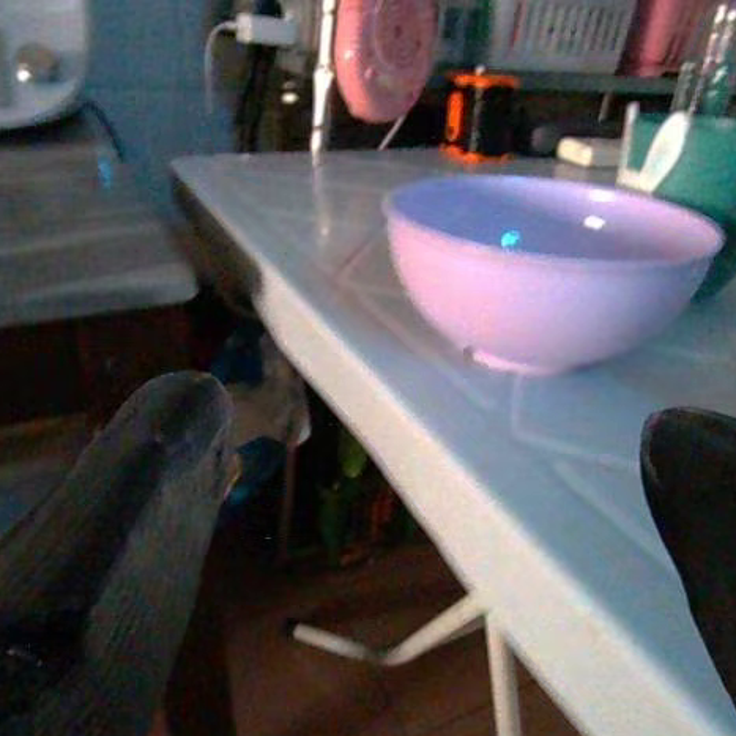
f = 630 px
(1) What width must the gripper clear to close on the lilac bowl at 542,275? (in centimeters)
Solution: 11.9
